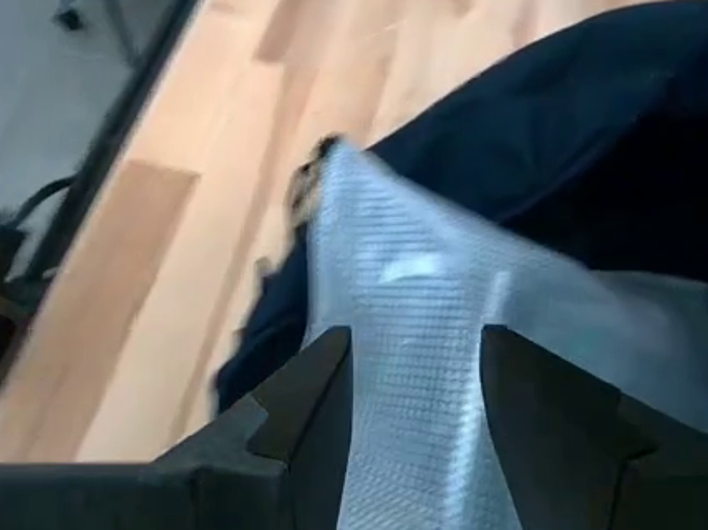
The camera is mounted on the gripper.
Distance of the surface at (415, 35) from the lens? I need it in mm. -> Approx. 358 mm
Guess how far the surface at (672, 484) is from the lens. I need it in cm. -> Approx. 5.0 cm
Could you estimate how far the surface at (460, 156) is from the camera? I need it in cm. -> Approx. 26.9 cm
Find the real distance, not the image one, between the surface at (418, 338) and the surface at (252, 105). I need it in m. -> Approx. 0.214 m
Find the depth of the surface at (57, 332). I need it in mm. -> Approx. 281 mm
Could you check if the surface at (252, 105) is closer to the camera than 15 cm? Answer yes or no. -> No
